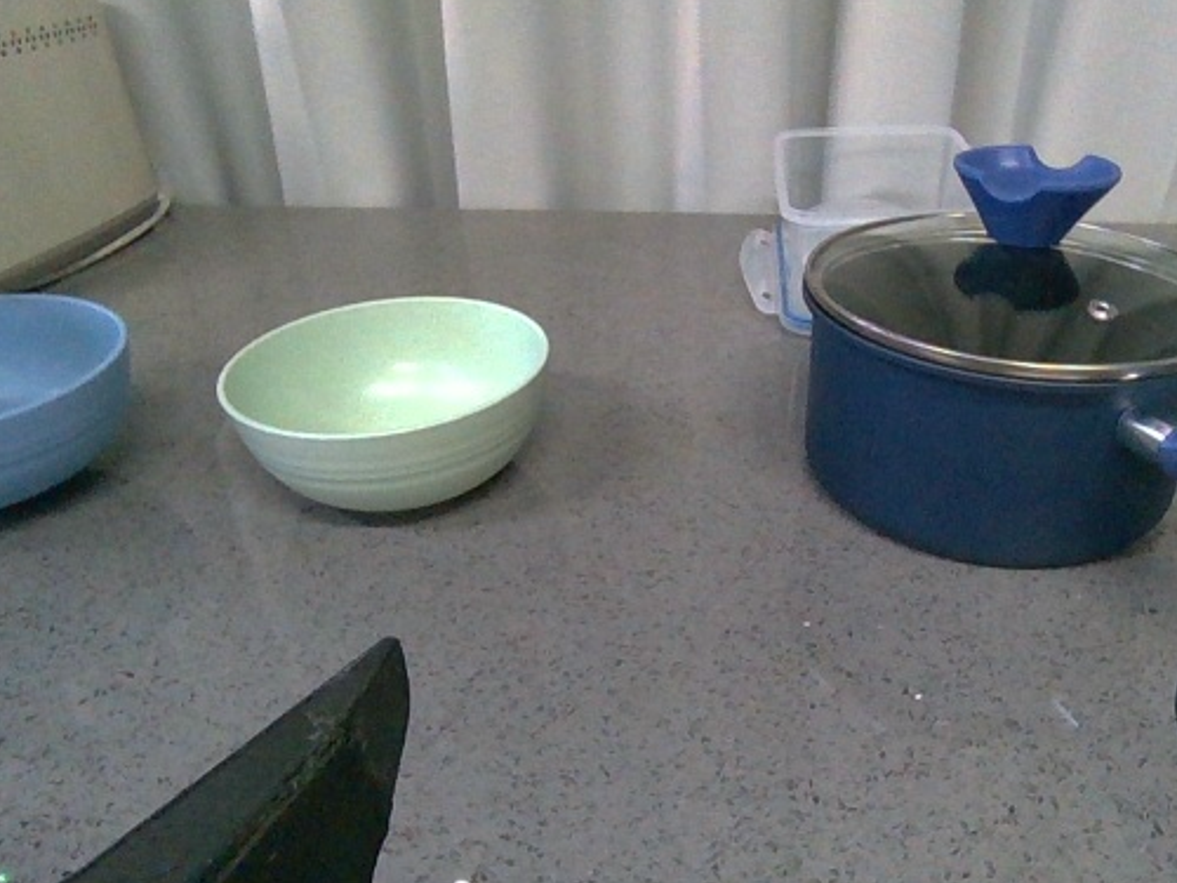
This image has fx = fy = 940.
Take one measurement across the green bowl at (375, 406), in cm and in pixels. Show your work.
Actual size ≈ 12.5 cm
Opposite edges: (222, 403), (540, 403)
Size in the image = 540 - 222 = 318 px
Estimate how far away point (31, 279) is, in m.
0.62
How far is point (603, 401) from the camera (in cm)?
48.5
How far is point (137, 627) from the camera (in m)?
0.34
